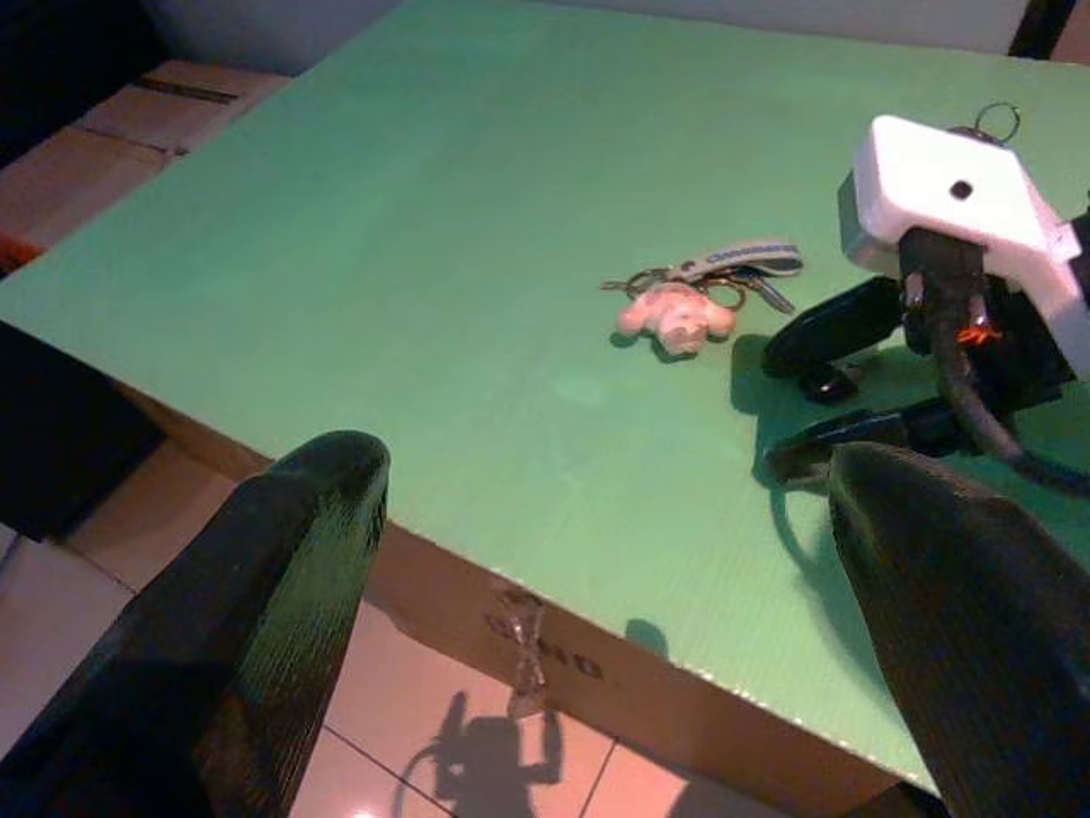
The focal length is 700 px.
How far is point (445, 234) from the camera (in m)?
0.40
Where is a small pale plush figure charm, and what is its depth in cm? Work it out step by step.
Position in the image: (671, 311)
Opposite edges: (634, 300), (719, 336)
Apparent size = √((719 − 634)² + (336 − 300)²) = 92 px
True size ≈ 4.3 cm
Depth = focal length × true size / apparent size = 700 × 4.3 / 92 = 32.7 cm
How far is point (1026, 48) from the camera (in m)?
0.46
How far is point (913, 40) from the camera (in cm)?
47.9
